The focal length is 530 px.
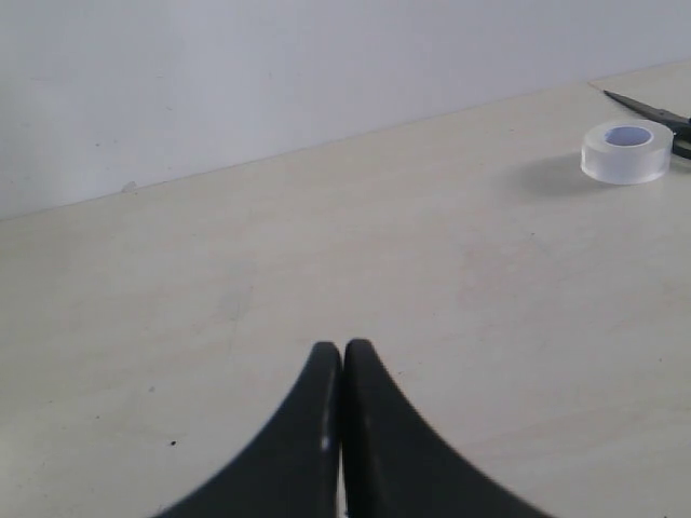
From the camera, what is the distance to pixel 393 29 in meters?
0.602

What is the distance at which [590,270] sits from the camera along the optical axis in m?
0.383

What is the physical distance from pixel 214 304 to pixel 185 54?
308 mm

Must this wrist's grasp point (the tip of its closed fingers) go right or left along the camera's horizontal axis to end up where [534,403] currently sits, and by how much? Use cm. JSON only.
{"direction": "right", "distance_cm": 10.8}

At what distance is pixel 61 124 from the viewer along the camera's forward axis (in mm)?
633

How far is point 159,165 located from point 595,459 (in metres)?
0.576

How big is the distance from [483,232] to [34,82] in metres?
0.518

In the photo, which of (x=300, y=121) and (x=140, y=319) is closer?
(x=140, y=319)

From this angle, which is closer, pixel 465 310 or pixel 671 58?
pixel 465 310

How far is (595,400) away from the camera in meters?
0.297

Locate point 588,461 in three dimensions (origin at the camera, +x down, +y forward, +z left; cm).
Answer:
(11.4, 27.0, -12.3)

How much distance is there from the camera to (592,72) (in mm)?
653

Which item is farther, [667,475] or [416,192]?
[416,192]

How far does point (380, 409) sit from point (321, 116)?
595mm

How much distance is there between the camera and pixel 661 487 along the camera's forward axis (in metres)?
0.251

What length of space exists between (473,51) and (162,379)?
48.7 centimetres

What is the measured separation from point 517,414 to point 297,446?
0.842 feet

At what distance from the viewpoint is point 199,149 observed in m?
0.665

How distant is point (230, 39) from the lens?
593 mm

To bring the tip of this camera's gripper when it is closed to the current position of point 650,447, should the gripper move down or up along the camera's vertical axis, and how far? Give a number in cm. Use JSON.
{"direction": "down", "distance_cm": 7.5}

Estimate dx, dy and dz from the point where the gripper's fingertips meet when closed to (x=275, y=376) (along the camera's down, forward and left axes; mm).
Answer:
(66, 246, 47)

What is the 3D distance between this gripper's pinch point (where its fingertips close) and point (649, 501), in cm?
21.1

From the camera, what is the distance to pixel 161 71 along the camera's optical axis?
0.607m

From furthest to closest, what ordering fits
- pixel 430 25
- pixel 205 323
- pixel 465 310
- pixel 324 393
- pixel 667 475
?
pixel 430 25 → pixel 205 323 → pixel 465 310 → pixel 667 475 → pixel 324 393

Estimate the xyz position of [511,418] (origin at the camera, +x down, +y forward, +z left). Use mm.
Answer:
(103, 299, -93)

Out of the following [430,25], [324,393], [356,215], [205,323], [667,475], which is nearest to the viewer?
[324,393]

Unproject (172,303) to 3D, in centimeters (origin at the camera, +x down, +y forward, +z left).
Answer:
(6.0, 46.4, 15.0)
